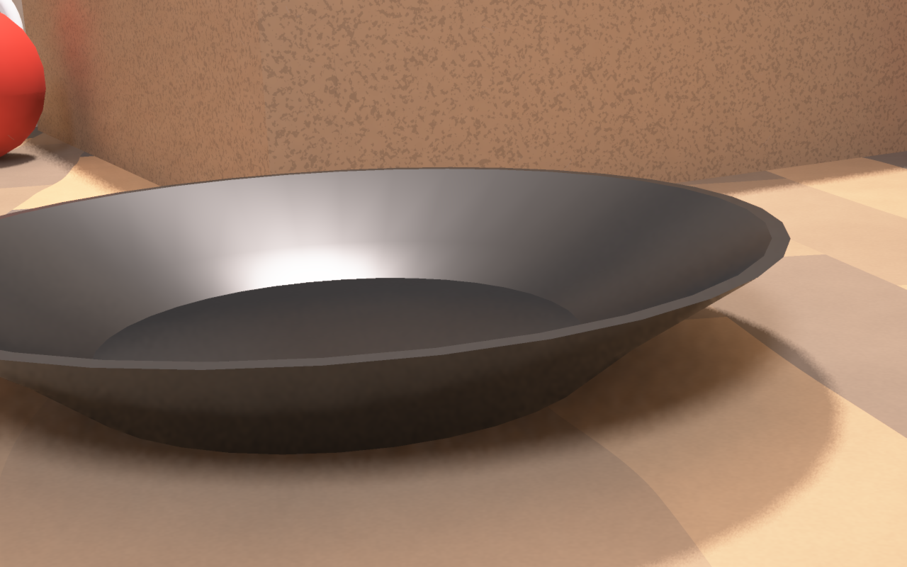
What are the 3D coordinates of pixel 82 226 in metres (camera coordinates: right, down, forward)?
(-0.082, -0.013, 0.252)

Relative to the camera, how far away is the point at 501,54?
0.354 meters

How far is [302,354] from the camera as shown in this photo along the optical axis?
206 millimetres

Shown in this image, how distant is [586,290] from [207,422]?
0.096 meters

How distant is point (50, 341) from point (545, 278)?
10.0cm

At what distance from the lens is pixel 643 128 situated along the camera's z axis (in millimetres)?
386

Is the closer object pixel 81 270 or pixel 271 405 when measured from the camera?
pixel 271 405

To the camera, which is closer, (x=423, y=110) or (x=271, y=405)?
(x=271, y=405)

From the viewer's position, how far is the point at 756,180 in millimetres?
397

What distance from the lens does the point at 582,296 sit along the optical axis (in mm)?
230

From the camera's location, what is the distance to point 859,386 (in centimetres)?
19.0

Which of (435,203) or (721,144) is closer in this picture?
(435,203)

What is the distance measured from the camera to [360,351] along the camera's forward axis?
20.6 centimetres

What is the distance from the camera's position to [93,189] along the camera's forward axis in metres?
0.436

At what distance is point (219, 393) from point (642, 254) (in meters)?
0.112

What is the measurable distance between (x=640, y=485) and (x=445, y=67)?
21.4cm

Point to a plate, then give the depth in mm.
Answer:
(356, 298), 243 mm

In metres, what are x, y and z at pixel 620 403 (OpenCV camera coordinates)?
(0.027, 0.020, 0.186)
